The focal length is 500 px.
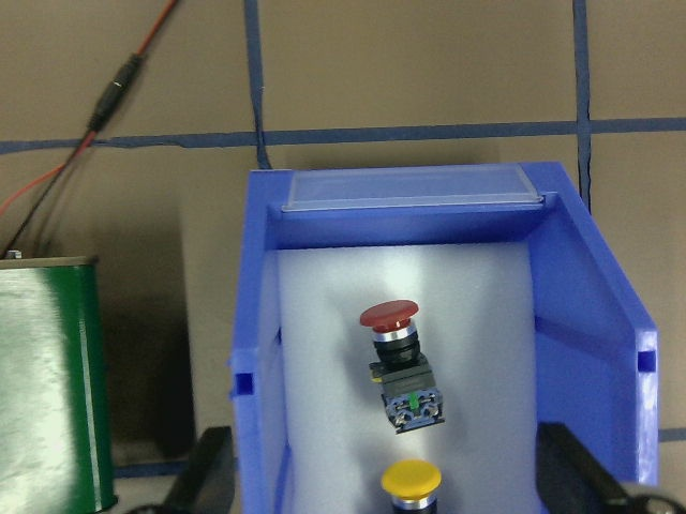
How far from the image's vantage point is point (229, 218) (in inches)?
14.20

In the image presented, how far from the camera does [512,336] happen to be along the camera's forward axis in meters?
0.34

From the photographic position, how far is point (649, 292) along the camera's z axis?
37.5 cm

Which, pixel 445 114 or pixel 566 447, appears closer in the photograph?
pixel 566 447

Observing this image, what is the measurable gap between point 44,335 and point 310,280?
160 millimetres

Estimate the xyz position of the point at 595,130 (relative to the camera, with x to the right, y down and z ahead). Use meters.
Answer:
(0.185, -0.094, 0.368)

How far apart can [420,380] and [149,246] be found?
0.21 metres

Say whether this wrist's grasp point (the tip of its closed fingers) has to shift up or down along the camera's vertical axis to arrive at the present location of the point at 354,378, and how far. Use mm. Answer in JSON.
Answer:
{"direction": "down", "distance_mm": 25}

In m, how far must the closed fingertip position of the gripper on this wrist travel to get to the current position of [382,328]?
0.15

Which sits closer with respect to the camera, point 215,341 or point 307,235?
point 307,235

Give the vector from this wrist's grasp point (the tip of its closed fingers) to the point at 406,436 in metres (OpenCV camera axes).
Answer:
(0.030, 0.065, 0.181)

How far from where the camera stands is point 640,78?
1.205 feet

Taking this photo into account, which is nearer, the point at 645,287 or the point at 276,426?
the point at 276,426

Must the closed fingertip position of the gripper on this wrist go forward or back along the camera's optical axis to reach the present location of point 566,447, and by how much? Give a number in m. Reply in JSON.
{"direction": "back", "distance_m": 0.032}

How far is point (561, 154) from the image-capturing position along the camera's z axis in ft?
1.21

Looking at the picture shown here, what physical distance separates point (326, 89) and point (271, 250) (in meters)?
0.13

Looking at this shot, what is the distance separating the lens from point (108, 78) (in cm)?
35.2

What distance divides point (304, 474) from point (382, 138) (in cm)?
24.2

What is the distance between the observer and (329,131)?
0.36m

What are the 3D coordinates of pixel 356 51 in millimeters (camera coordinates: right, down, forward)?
(8, -148, 358)

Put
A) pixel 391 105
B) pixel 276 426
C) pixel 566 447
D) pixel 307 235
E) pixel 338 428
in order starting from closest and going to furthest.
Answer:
pixel 566 447 → pixel 276 426 → pixel 307 235 → pixel 338 428 → pixel 391 105

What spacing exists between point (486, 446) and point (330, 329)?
13.5 centimetres

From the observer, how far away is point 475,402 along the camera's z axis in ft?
1.12

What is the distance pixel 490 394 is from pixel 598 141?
0.20m

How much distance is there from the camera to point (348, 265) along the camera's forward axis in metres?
0.34

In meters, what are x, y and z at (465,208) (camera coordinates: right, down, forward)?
(0.073, -0.029, 0.300)

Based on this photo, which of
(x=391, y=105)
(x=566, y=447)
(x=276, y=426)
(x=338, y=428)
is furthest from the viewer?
(x=391, y=105)
